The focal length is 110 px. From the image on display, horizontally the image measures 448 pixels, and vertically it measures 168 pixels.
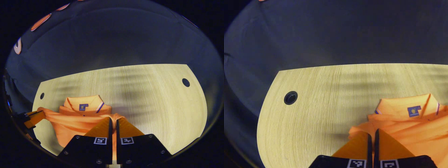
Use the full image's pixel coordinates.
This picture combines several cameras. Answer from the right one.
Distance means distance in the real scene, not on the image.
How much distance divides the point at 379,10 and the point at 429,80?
0.308 meters

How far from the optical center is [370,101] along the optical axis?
0.287 m

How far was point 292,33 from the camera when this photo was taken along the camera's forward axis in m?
0.284

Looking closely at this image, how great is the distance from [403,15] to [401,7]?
0.095 feet

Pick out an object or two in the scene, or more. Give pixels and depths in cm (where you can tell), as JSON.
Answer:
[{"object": "pale wooden table", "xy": [316, 113], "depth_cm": 31.0}, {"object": "blue label", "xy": [414, 111], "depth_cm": 21.7}, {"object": "orange polo shirt", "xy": [427, 129]}]

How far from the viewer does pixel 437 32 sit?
0.174 m

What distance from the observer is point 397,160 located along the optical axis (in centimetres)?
5.5

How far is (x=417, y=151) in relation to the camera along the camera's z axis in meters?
0.141

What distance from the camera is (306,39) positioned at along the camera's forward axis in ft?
0.997

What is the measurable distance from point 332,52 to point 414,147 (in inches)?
15.06

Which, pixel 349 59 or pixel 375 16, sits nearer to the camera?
pixel 375 16

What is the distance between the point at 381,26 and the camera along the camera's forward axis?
22.6 cm

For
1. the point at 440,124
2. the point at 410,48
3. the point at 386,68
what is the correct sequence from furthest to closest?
the point at 386,68 → the point at 410,48 → the point at 440,124

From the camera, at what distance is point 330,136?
0.837ft

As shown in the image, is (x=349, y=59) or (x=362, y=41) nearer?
(x=362, y=41)

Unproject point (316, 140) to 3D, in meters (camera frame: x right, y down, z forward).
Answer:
(-0.066, 0.170, 0.256)

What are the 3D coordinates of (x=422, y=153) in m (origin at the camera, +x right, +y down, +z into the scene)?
(0.172, 0.184, 0.132)

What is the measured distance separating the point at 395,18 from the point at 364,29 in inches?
3.51
